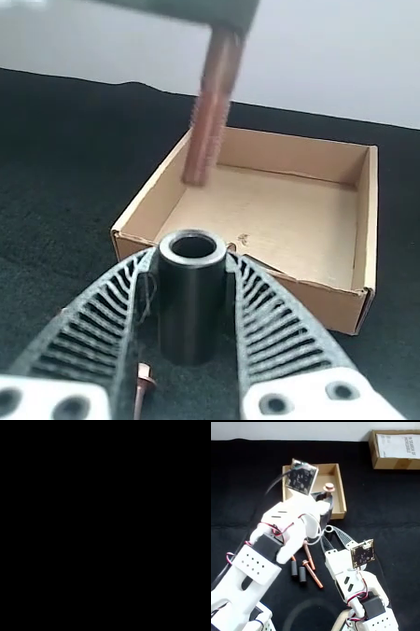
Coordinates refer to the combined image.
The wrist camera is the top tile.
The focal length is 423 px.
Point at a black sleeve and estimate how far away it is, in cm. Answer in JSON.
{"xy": [189, 302], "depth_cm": 11.8}
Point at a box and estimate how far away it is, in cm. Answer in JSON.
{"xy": [299, 206], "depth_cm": 34.4}
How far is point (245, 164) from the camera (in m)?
0.38
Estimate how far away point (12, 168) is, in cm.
40.4
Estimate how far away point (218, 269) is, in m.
0.12
